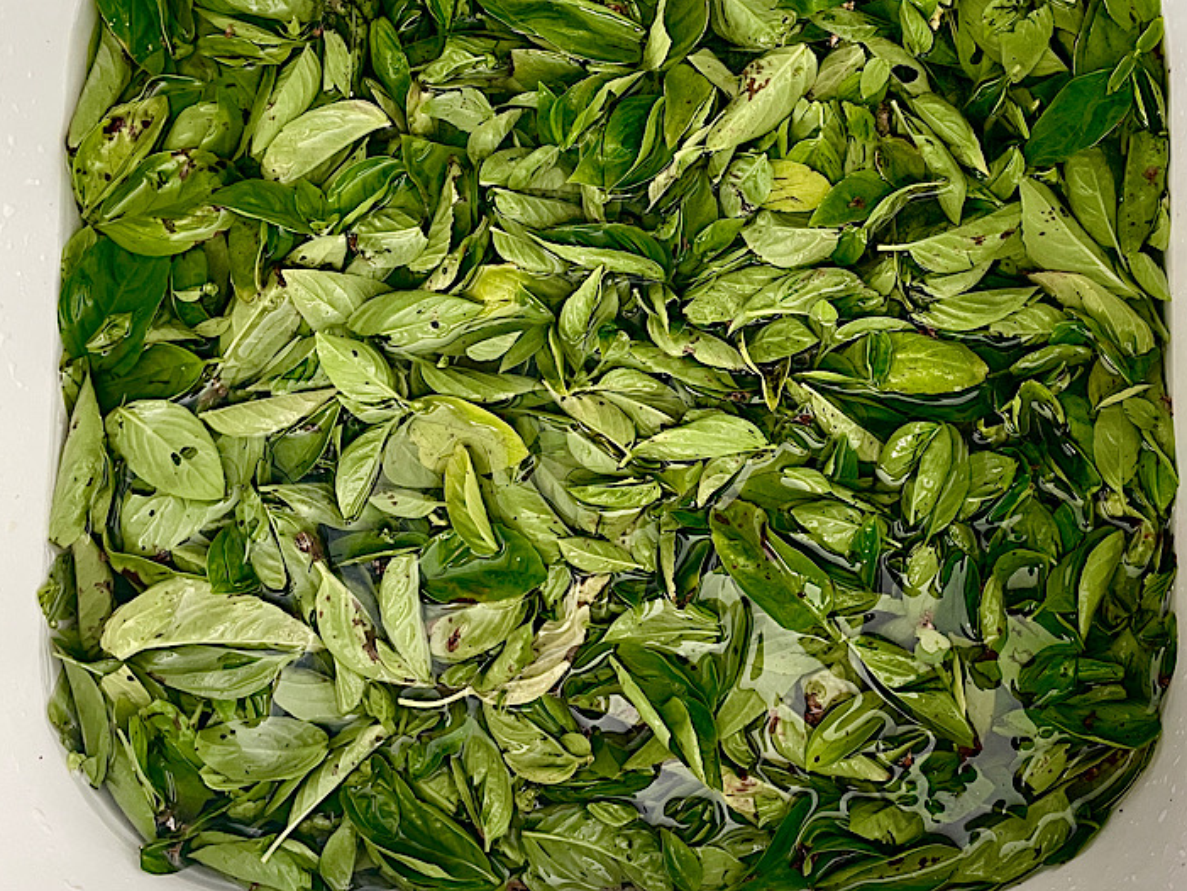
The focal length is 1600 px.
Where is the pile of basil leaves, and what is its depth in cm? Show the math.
Pixel: (617, 370)
Endpoints: (58, 480), (1159, 276)
Span in pixels = sqrt((1159 - 58)^2 + (480 - 276)^2) = 1120 px
True span ≈ 36.8 cm
Distance = focal length * true span / span in pixels = 1600 * 36.8 / 1120 = 52.6 cm
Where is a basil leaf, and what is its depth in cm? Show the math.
Pixel: (168, 449)
Endpoints: (112, 410), (226, 492)
Span in pixels = sqrt((226 - 112)^2 + (492 - 410)^2) = 140 px
True span ≈ 4.6 cm
Distance = focal length * true span / span in pixels = 1600 * 4.6 / 140 = 52.6 cm
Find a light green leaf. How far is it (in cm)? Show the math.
Pixel: (200, 620)
Endpoints: (110, 617), (314, 632)
Span in pixels = sqrt((314 - 110)^2 + (632 - 617)^2) = 205 px
True span ≈ 6.6 cm
Distance = focal length * true span / span in pixels = 1600 * 6.6 / 205 = 51.5 cm
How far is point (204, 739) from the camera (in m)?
0.52
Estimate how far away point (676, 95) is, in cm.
52.7
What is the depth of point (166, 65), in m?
0.54
